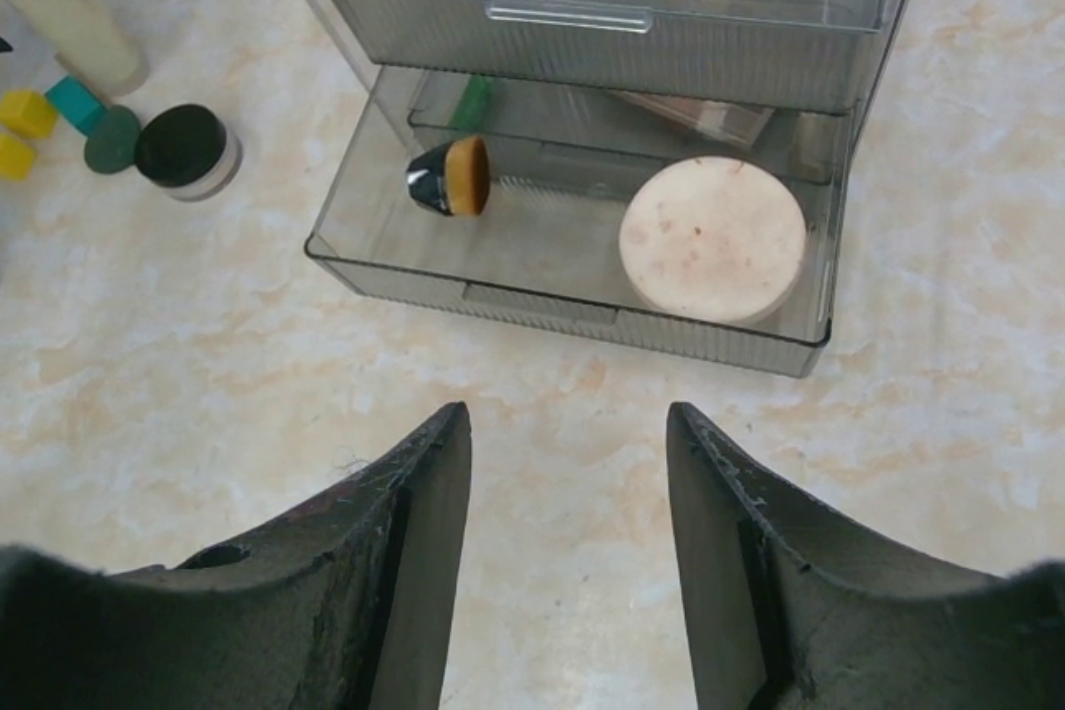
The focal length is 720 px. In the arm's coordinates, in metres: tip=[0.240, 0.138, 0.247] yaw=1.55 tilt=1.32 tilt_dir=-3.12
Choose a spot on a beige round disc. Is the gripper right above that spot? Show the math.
Beige round disc: pixel (716, 222)
Spot straight below the gripper: (655, 557)
Gap right in the image ~ 0.042 m
Gap up in the image ~ 0.144 m
Image right, in the arm's axes = (cos(yaw), sin(yaw)) = (cos(1.55), sin(1.55)) = (0.021, 1.000)
Image up, in the arm's axes = (-sin(yaw), cos(yaw)) = (-1.000, 0.021)
Move = gap right * image right + gap up * image up = 0.042 * (0.021, 1.000) + 0.144 * (-1.000, 0.021) = (-0.143, 0.045) m
New position = tip + move = (0.240, 0.138) + (-0.143, 0.045) = (0.097, 0.183) m
Distance to move = sqrt((-0.143)**2 + 0.045**2) = 0.150 m
Lined up (within 0.02 m)? 0.150 >= 0.02, so no
